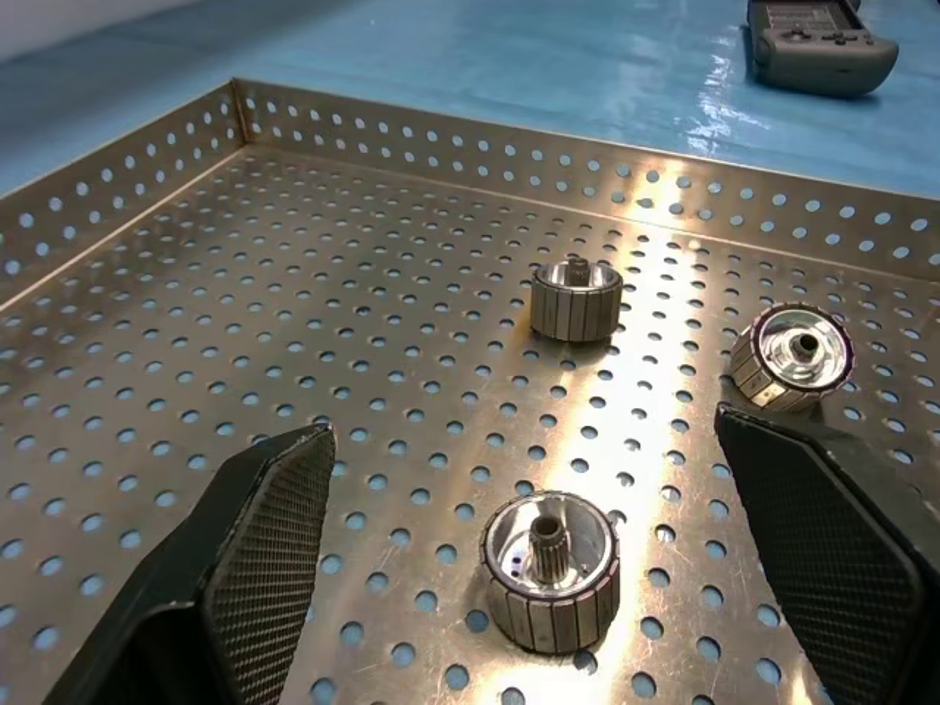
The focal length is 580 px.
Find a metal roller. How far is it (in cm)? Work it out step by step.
Location: (576, 293)
Edge pixels: (533, 294), (619, 305)
Apparent span = sqrt((619 - 533)^2 + (305 - 294)^2) = 87 px
Physical span: about 3.6 cm
Distance = focal length * physical span / apparent span = 580 * 3.6 / 87 = 24.0 cm
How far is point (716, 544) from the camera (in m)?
0.18
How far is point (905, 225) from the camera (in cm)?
26.9
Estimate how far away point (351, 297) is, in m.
0.27
